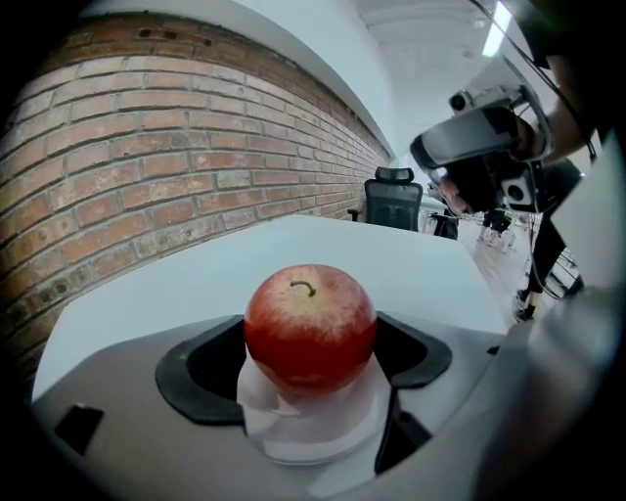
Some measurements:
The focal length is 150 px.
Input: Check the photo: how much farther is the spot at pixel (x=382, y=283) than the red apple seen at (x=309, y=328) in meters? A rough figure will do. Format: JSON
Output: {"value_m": 0.13}
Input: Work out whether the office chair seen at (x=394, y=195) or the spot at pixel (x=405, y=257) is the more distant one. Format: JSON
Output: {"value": "office chair seen at (x=394, y=195)"}
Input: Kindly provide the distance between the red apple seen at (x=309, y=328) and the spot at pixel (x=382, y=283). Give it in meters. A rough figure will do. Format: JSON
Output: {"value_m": 0.16}
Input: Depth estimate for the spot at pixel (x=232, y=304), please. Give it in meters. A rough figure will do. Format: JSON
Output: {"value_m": 0.16}
